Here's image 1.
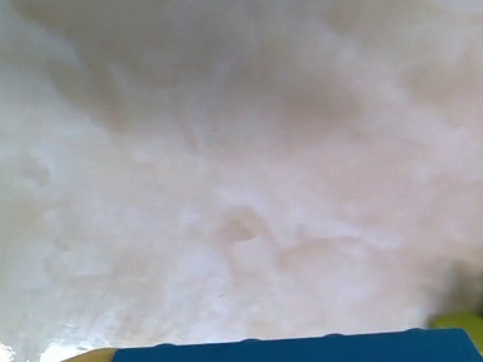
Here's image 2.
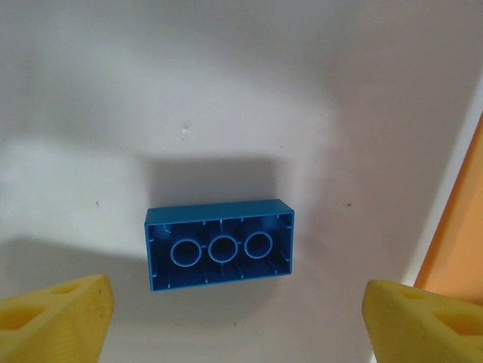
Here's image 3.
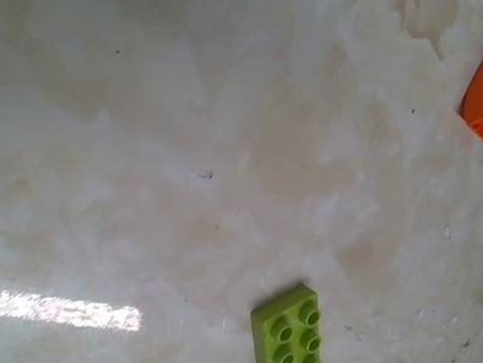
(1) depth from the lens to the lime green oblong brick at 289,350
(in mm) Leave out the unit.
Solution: 214
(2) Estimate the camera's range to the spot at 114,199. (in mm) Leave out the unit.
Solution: 156
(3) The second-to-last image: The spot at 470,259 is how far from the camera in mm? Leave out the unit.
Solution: 188
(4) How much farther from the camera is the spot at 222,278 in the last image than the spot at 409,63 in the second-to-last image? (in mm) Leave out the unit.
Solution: 84
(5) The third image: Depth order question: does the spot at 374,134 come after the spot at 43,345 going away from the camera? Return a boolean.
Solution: True
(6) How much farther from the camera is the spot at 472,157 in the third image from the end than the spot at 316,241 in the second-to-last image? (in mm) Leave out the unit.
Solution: 44
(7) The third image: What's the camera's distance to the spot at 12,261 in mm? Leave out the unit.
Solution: 141
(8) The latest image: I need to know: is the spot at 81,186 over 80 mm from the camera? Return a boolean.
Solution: True
